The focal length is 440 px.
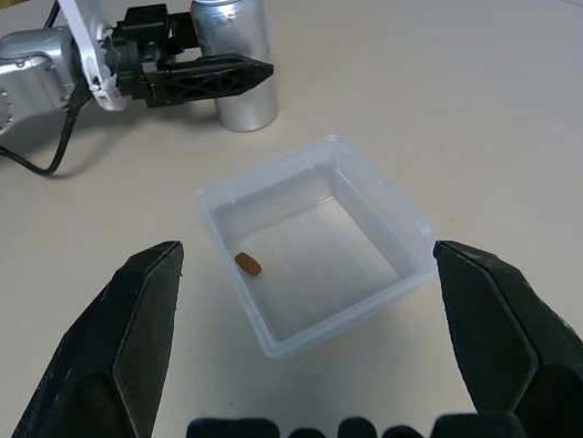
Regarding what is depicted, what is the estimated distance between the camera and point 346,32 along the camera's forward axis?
51.0 cm

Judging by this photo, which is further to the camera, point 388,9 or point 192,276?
point 388,9

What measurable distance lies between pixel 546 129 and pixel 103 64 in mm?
351

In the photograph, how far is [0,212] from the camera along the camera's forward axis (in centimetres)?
36.0

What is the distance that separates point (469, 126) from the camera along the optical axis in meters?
0.375

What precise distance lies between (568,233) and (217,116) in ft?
0.976

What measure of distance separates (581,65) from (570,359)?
0.435 m

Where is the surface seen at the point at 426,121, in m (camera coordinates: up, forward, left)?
(0.085, 0.385, -0.116)

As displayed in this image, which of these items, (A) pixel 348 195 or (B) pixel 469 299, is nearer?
(B) pixel 469 299

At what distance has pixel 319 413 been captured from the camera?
23.2cm

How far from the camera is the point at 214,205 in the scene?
298 millimetres

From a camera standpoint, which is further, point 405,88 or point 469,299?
point 405,88

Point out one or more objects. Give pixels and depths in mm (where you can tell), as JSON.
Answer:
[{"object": "clear shallow tray", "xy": [348, 311]}, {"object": "medicine", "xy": [248, 263], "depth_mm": 295}]

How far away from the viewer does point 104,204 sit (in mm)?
355

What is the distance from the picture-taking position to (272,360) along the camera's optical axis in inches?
9.99

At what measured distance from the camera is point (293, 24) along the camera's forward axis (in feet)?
1.767

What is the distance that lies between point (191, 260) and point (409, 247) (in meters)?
0.151

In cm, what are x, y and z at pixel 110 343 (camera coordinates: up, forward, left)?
(-2.3, 7.9, 3.4)
